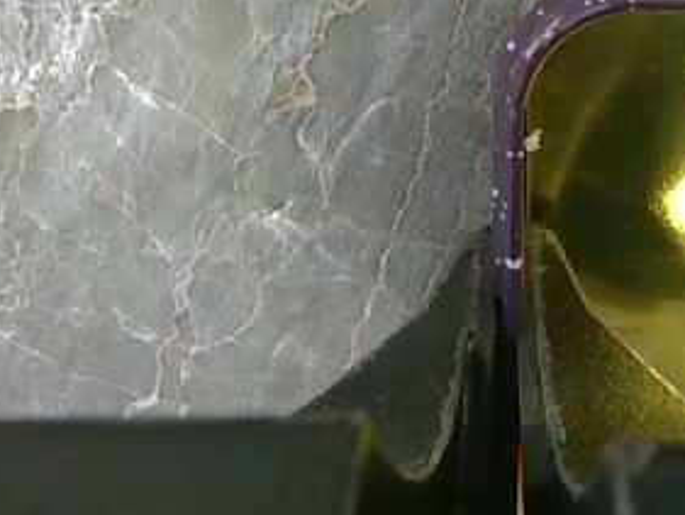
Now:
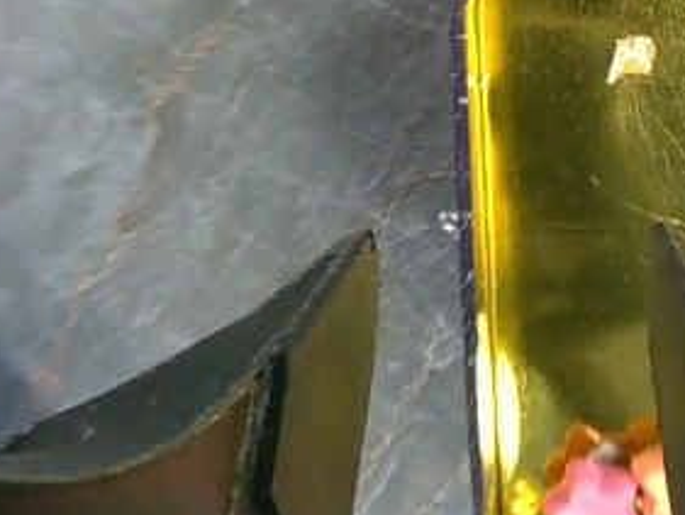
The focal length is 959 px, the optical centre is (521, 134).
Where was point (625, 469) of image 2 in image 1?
out of view
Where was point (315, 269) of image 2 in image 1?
on the gripper
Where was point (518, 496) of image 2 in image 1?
out of view
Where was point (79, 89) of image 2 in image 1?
out of view
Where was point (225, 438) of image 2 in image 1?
on the gripper
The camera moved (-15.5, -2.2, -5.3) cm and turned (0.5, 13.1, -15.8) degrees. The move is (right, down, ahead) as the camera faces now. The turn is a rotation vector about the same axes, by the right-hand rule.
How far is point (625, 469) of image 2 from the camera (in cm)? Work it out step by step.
Same point in image 1: out of view, so can't triangulate
Depth ≈ 23.7 cm
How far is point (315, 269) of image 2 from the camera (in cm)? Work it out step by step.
Same point in image 1: it moves with the camera, so can't triangulate
Depth ≈ 12.3 cm
